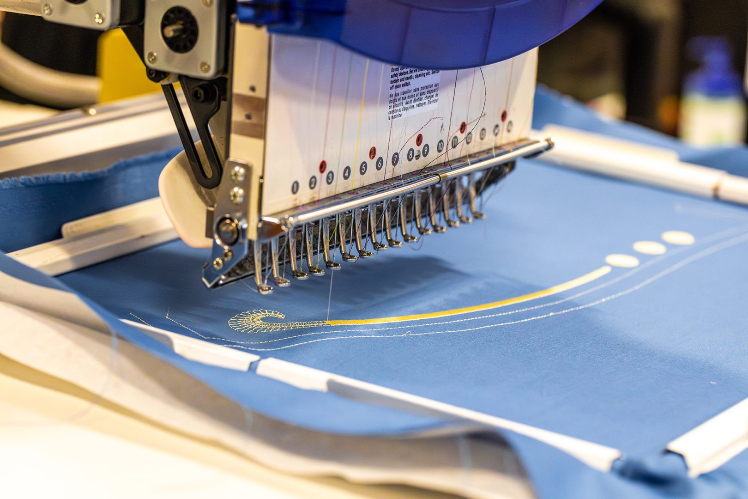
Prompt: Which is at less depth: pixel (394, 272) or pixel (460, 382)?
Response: Pixel (460, 382), it seems.

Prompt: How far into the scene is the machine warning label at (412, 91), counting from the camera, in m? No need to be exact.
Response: The depth is 1.3 metres.

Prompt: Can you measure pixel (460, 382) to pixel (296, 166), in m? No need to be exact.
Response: It comes to 0.2 metres.

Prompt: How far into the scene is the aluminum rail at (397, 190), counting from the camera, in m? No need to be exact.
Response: It's about 1.3 metres away.

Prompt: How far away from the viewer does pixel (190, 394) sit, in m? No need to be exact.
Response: It's roughly 1.1 metres from the lens.

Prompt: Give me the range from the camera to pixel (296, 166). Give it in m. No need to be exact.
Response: The depth is 1.2 metres.

